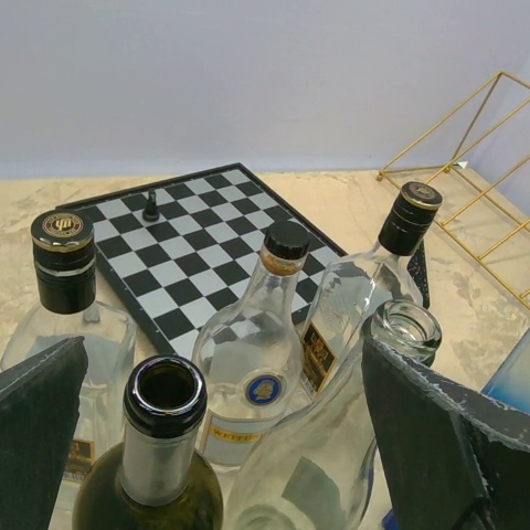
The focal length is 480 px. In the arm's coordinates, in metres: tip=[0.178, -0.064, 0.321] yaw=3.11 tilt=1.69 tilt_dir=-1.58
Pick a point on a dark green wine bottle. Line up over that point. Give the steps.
Dark green wine bottle: pixel (149, 488)
Spot straight below the gripper: (211, 395)
Gap right in the picture ≈ -0.018 m
Gap up in the picture ≈ -0.012 m
Picture right, in the arm's axes = (cos(yaw), sin(yaw)) = (cos(3.11), sin(3.11)) = (-1.000, 0.032)
Picture up, in the arm's axes = (-sin(yaw), cos(yaw)) = (-0.032, -1.000)
Move = gap right × picture right + gap up × picture up = -0.018 × (-1.000, 0.032) + (-0.012) × (-0.032, -1.000) = (0.018, 0.011) m
New position = tip + move = (0.178, -0.064) + (0.018, 0.011) = (0.196, -0.053) m
Distance to move = √(0.018² + 0.011²) = 0.021 m
Lined up already (within 0.02 m)? 0.021 ≥ 0.02, so no
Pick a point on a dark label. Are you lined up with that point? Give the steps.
Dark label: pixel (318, 353)
Spot straight below the gripper: (211, 395)
Gap right in the picture ≈ 0.108 m
Gap up in the picture ≈ 0.164 m
Picture right, in the arm's axes = (cos(yaw), sin(yaw)) = (cos(3.11), sin(3.11)) = (-1.000, 0.032)
Picture up, in the arm's axes = (-sin(yaw), cos(yaw)) = (-0.032, -1.000)
Move = gap right × picture right + gap up × picture up = 0.108 × (-1.000, 0.032) + 0.164 × (-0.032, -1.000) = (-0.113, -0.161) m
New position = tip + move = (0.178, -0.064) + (-0.113, -0.161) = (0.065, -0.225) m
Distance to move = √((-0.113)² + (-0.161)²) = 0.197 m
Lined up (within 0.02 m)? 0.197 ≥ 0.02, so no
